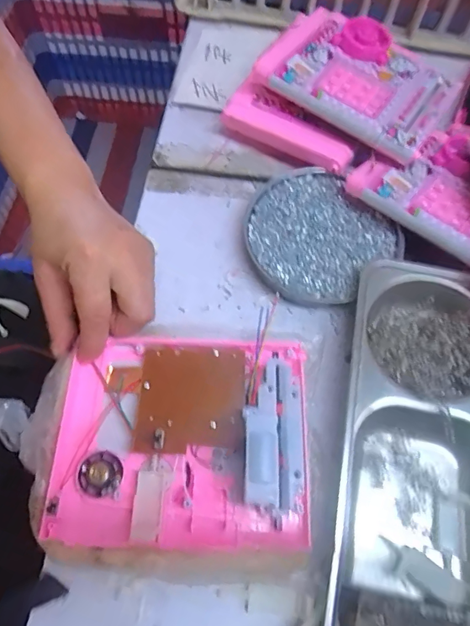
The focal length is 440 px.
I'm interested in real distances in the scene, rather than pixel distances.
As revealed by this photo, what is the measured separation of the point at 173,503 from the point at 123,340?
117mm

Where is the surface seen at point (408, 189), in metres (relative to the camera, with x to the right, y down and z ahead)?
(0.149, -0.106, 0.376)

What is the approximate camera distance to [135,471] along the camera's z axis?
11.43 inches

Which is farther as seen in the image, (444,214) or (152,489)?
(444,214)

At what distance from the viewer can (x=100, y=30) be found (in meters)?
1.12

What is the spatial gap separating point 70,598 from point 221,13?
599 mm

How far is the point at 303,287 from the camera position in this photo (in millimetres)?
375

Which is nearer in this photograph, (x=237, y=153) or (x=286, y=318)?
(x=286, y=318)

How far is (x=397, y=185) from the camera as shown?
0.38m

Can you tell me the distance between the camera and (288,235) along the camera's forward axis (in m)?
0.39

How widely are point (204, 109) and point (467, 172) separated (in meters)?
0.27

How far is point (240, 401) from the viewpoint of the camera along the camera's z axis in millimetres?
304

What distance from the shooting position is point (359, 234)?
0.39m

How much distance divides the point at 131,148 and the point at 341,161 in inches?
47.18

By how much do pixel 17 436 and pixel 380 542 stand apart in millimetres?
265

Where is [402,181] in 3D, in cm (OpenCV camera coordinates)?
(14.5, -11.4, 37.8)

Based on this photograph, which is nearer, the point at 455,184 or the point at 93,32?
the point at 455,184

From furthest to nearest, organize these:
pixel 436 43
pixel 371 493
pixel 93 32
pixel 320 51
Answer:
pixel 93 32 > pixel 436 43 > pixel 320 51 > pixel 371 493

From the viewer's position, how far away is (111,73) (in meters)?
1.22

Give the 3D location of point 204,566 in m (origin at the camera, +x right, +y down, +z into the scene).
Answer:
(-0.019, 0.153, 0.265)

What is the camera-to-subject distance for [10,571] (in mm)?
370

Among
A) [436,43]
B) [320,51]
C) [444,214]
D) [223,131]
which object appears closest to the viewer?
[444,214]

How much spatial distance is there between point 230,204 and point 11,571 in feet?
1.23
